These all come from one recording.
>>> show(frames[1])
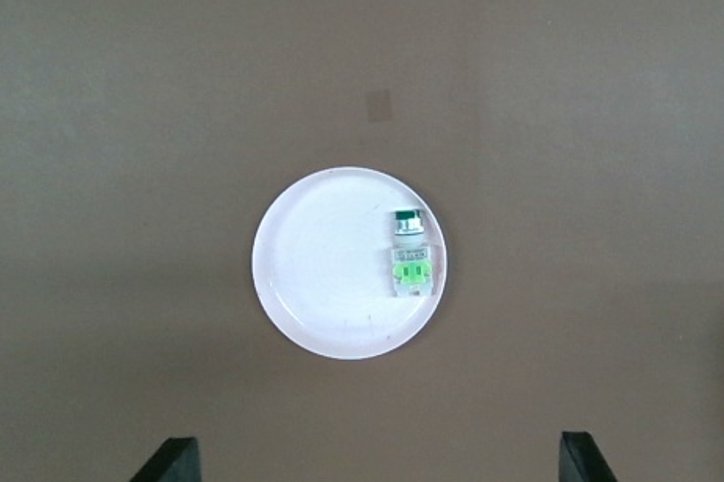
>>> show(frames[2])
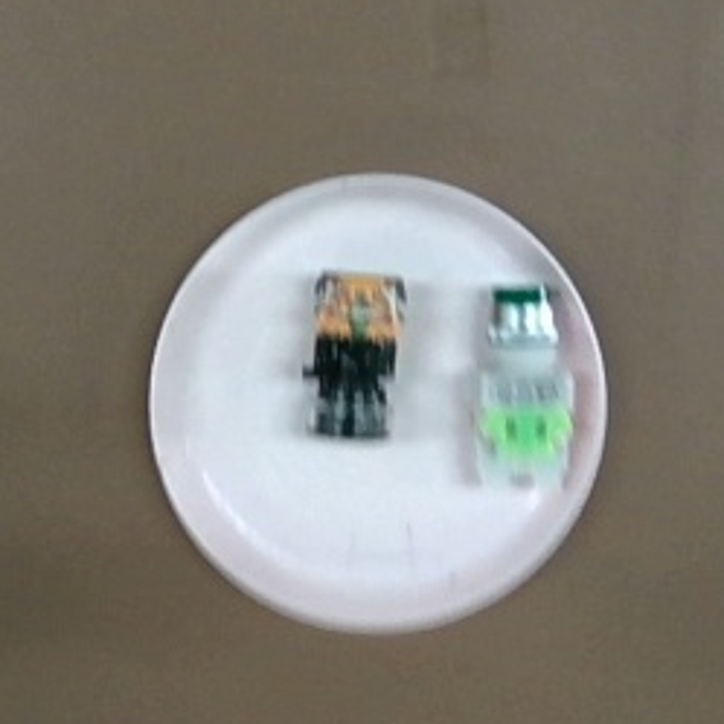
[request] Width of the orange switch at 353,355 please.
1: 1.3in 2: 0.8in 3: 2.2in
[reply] 1
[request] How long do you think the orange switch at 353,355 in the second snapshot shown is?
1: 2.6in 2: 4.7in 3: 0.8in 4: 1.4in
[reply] 1
